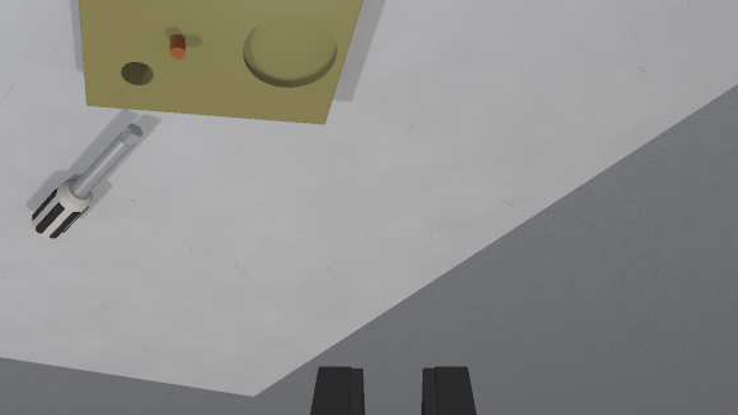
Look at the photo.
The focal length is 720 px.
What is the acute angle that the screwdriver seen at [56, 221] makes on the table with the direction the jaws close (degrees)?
44

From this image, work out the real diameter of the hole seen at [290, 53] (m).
0.048

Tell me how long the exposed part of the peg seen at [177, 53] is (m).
0.009

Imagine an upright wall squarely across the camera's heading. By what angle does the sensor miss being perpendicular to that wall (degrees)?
55

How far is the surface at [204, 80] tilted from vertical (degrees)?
90

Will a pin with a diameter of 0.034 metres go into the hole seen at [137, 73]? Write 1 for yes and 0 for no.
0

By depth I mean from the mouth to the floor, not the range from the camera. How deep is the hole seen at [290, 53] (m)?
0.005

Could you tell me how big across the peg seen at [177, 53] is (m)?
0.007

